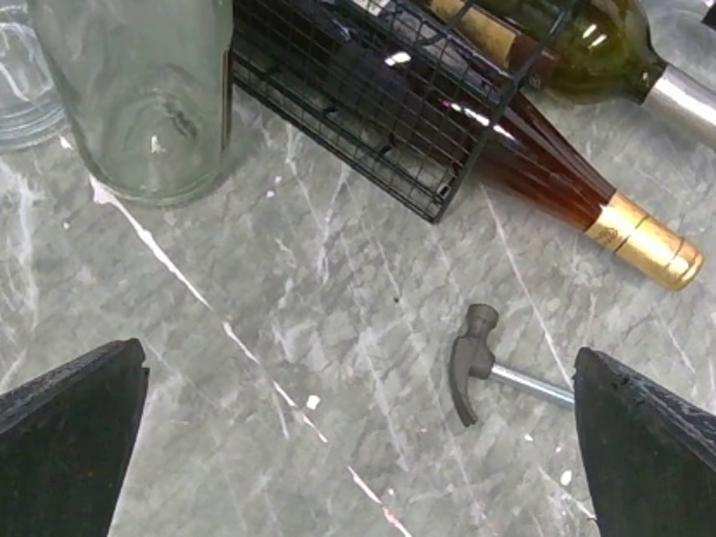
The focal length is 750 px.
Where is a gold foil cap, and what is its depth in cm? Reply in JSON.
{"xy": [625, 228], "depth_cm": 40.5}
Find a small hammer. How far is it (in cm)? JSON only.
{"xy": [473, 361], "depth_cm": 40.1}
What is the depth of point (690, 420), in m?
0.105
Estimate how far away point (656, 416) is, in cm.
10.7
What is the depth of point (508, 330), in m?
0.427
